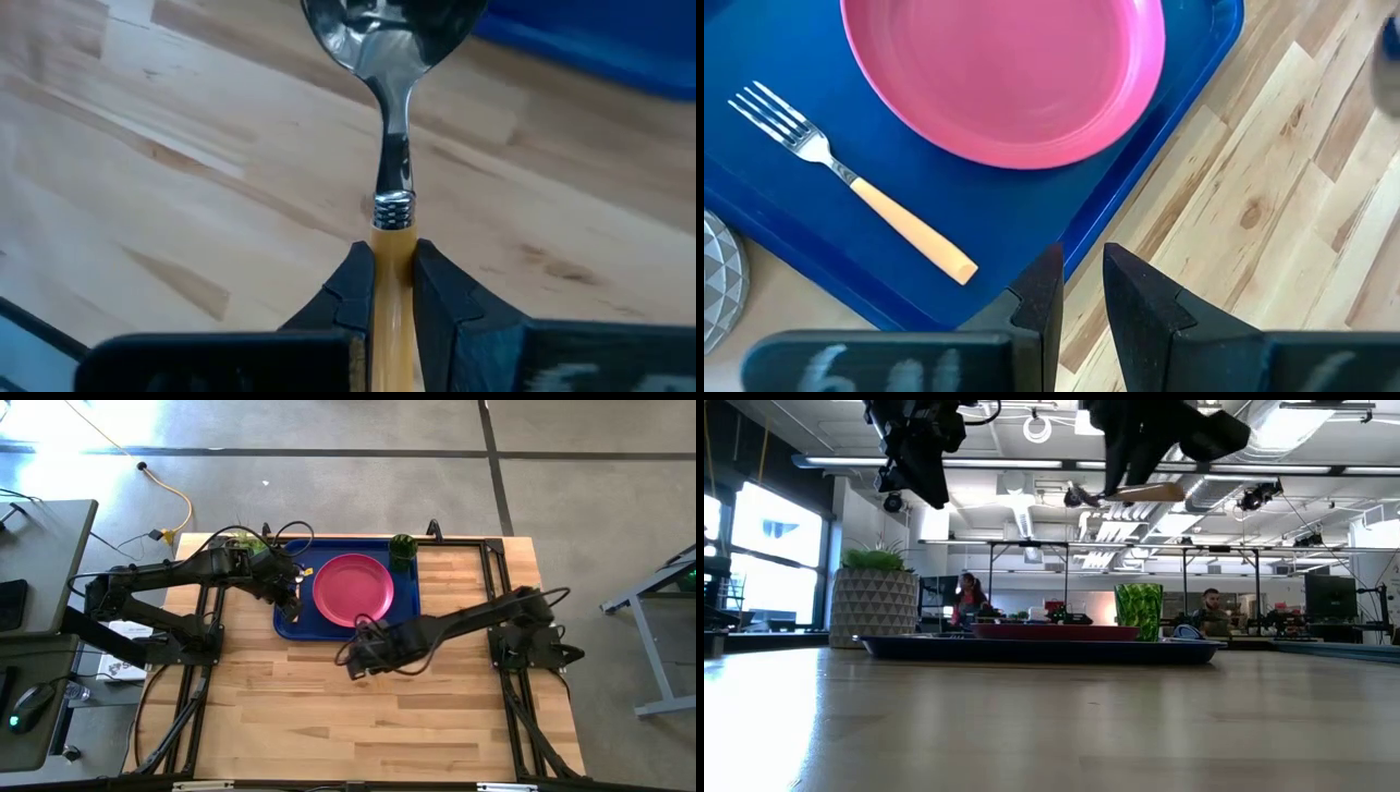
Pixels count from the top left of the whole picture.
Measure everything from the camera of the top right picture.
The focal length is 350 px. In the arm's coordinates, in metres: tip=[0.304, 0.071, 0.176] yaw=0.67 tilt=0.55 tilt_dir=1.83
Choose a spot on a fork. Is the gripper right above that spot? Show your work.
Fork: pixel (856, 186)
Going straight down, the gripper lands at: (1013, 256)
Gap right in the picture ~ -0.117 m
Gap up in the picture ~ 0.051 m
Picture right, in the arm's axes = (cos(yaw), sin(yaw)) = (cos(0.67), sin(0.67)) = (0.784, 0.621)
Picture up, in the arm's axes = (-sin(yaw), cos(yaw)) = (-0.621, 0.784)
Move = gap right * picture right + gap up * picture up = -0.117 * (0.784, 0.621) + 0.051 * (-0.621, 0.784) = (-0.123, -0.033) m
New position = tip + move = (0.304, 0.071) + (-0.123, -0.033) = (0.181, 0.038) m
Distance to move = sqrt((-0.123)**2 + (-0.033)**2) = 0.127 m
Lined up (within 0.02 m)? 0.127 >= 0.02, so no
